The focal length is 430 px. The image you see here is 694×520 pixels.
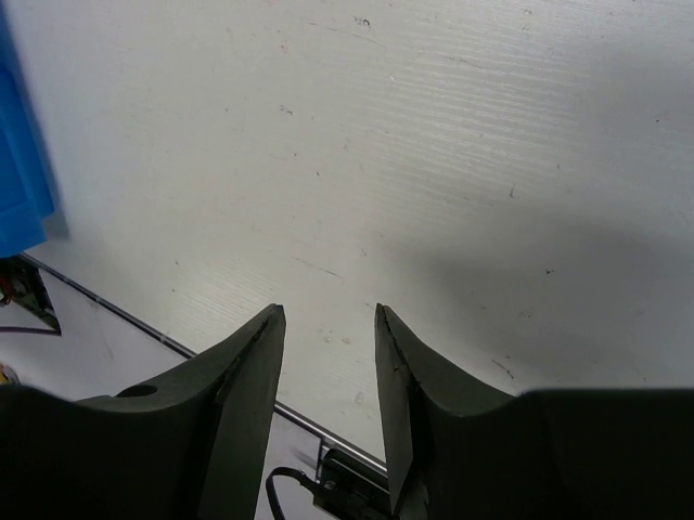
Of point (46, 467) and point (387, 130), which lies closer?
point (46, 467)

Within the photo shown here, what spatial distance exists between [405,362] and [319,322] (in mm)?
202

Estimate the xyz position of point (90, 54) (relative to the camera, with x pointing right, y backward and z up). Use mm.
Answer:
(-170, -277, 140)

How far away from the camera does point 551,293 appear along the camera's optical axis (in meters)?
0.200

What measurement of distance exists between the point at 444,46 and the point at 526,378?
0.172 meters

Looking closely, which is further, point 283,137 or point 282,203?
point 282,203

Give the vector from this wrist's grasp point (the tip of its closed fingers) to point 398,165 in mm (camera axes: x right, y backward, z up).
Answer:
(31, -59, 66)

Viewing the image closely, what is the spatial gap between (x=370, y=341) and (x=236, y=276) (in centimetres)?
11.1

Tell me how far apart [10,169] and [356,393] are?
0.331 meters

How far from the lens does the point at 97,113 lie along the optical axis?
0.993 ft

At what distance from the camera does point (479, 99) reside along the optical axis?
17.6 centimetres

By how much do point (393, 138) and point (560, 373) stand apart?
0.147 metres

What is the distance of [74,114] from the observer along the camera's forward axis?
31.6cm

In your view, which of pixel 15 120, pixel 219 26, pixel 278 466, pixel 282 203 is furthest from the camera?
pixel 278 466

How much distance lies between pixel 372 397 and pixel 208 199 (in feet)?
0.585

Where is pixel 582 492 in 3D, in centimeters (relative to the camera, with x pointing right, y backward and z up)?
(1.6, -2.9, -1.6)

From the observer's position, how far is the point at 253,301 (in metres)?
0.318

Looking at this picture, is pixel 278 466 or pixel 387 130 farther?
pixel 278 466

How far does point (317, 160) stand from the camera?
230 mm

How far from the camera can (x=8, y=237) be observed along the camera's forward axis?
361mm

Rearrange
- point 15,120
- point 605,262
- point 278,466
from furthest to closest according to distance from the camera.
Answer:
point 278,466 → point 15,120 → point 605,262

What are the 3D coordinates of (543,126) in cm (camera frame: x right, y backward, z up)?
(7.9, -16.9, 5.6)

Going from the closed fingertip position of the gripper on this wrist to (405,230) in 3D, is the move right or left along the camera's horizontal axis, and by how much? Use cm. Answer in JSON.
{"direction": "right", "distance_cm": 3.7}

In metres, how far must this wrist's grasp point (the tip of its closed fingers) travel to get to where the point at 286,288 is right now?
0.147

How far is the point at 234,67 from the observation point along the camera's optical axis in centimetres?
22.7

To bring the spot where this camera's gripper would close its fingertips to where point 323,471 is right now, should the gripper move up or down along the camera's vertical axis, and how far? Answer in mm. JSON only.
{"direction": "down", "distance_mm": 168}

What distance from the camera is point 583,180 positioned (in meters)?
0.171
